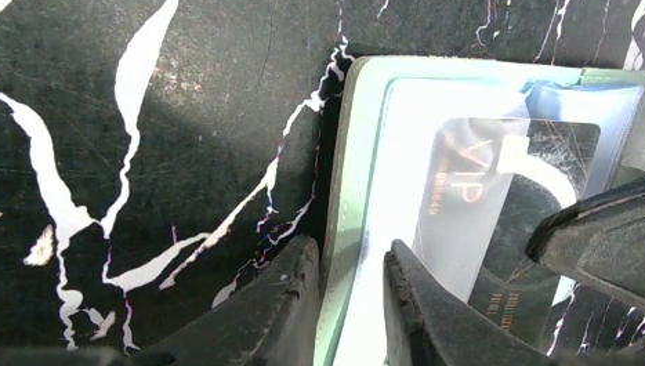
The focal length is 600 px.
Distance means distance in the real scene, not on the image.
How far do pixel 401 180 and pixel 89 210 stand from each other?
76mm

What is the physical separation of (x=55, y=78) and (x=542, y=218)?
0.537 ft

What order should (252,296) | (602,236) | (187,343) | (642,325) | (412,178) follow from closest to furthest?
(187,343)
(252,296)
(412,178)
(602,236)
(642,325)

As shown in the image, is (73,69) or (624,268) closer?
(73,69)

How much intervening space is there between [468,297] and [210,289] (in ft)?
0.316

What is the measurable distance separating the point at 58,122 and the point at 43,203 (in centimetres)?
1.5

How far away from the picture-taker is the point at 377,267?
0.160 meters

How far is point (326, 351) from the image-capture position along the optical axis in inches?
6.35

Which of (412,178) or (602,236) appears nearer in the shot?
(412,178)

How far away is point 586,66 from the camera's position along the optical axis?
0.203 metres

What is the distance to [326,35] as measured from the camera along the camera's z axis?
12.8 cm

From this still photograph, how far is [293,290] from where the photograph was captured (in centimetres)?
10.7

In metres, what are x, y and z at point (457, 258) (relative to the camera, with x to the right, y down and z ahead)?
(0.042, 0.023, 0.181)

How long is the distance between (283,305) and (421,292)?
24mm

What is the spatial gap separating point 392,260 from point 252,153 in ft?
0.123

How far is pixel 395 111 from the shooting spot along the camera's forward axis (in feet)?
0.470

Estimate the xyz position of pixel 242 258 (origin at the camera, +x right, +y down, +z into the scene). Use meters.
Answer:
(-0.018, 0.017, 0.139)

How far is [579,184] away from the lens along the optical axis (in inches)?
8.39

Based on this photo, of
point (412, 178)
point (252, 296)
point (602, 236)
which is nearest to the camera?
point (252, 296)

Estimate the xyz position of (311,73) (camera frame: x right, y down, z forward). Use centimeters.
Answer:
(-0.2, -2.4, 13.0)

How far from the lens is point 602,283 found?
183 millimetres

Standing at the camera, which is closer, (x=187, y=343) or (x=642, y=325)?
(x=187, y=343)

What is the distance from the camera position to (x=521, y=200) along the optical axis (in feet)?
0.626
